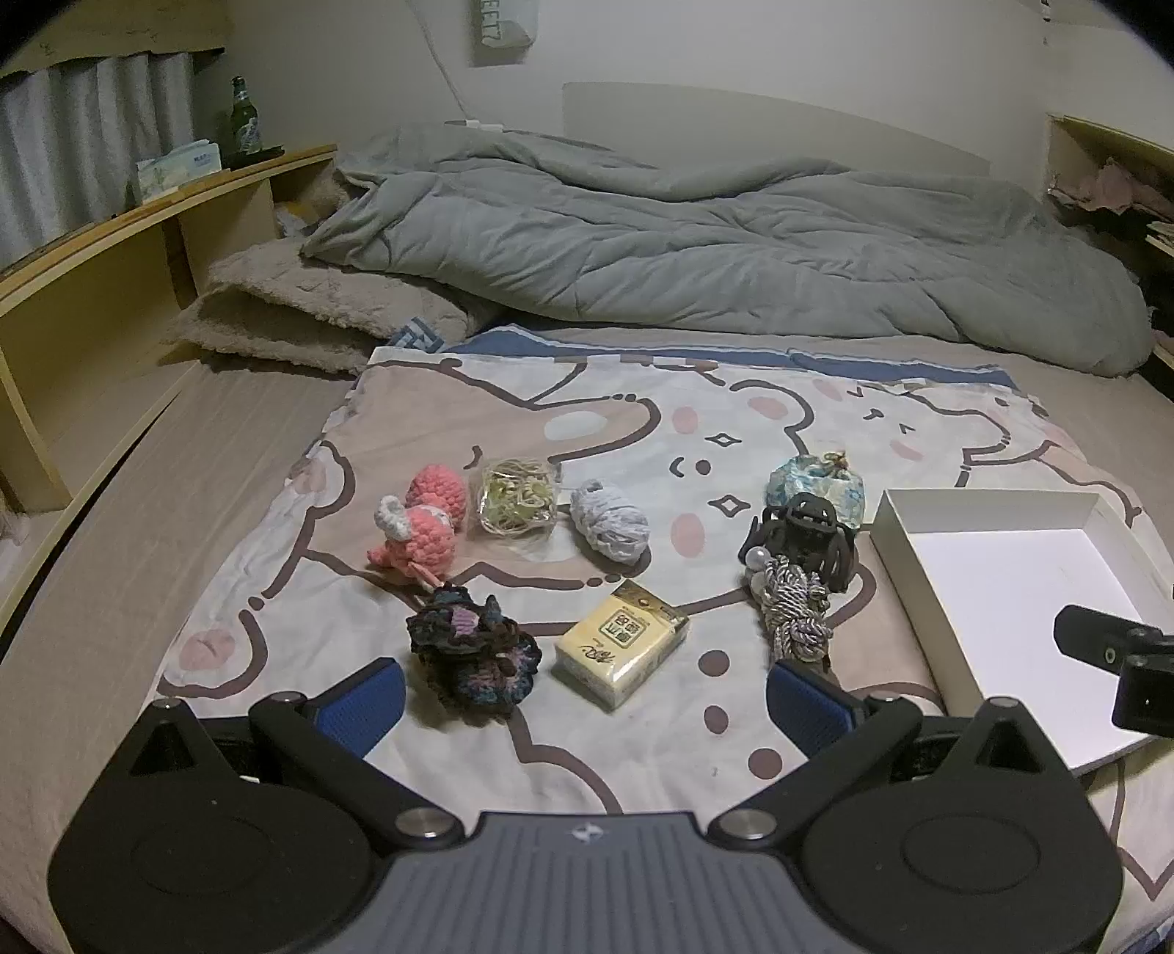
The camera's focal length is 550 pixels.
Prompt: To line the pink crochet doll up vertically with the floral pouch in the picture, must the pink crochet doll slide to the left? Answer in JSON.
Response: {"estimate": "no"}

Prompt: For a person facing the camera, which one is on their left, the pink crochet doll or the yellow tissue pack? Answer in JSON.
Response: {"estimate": "the yellow tissue pack"}

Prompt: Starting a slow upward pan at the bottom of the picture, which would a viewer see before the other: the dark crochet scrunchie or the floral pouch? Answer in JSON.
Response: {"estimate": "the dark crochet scrunchie"}

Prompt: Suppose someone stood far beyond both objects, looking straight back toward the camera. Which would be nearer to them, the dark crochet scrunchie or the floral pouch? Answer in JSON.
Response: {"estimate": "the floral pouch"}

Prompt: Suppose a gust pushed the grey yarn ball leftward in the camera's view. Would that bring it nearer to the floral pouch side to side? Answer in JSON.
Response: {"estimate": "no"}

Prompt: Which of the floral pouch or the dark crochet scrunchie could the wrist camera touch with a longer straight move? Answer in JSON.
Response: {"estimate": "the floral pouch"}

